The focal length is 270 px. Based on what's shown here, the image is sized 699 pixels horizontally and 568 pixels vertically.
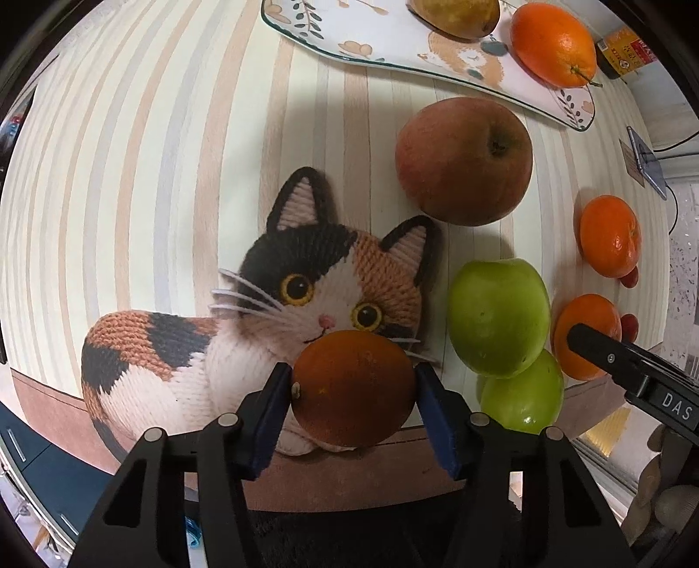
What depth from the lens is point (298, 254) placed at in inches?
5.24

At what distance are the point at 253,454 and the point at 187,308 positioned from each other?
100 millimetres

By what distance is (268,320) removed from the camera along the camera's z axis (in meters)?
0.135

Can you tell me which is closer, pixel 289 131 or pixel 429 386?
pixel 429 386

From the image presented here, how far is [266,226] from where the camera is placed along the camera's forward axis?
0.129 metres

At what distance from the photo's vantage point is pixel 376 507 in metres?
0.161

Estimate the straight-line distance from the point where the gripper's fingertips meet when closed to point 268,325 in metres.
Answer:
0.048

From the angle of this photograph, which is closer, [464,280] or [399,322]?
[464,280]

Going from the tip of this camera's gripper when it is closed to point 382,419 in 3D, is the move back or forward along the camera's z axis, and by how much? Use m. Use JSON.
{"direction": "back", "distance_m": 0.034}

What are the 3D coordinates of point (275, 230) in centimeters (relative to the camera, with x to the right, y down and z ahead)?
(-3.9, -3.4, 13.0)

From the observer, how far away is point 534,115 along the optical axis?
0.138 meters

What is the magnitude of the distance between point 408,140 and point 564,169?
160 mm

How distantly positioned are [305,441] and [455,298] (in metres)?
0.120

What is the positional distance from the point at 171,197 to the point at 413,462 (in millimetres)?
229

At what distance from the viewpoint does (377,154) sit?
131 mm

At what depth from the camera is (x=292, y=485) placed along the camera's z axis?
0.490 ft

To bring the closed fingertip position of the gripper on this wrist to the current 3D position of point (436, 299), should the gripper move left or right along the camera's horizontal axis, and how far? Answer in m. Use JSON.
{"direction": "right", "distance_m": 0.048}

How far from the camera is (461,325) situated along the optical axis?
0.114m

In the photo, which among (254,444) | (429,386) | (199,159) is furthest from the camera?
(199,159)

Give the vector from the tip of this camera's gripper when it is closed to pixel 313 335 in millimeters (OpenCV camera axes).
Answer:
(-20, -15, 8)

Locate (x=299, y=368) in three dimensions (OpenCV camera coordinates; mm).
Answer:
(-21, 29, 104)

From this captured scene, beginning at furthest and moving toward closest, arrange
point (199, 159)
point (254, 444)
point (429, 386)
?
point (199, 159) → point (429, 386) → point (254, 444)

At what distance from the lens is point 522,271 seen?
0.346 feet

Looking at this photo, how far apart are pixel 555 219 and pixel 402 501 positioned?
0.798ft

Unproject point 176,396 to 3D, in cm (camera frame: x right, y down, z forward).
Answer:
(-10.9, 6.2, 13.3)

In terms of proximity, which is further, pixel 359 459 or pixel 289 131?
pixel 359 459

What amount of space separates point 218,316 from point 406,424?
12.9 cm
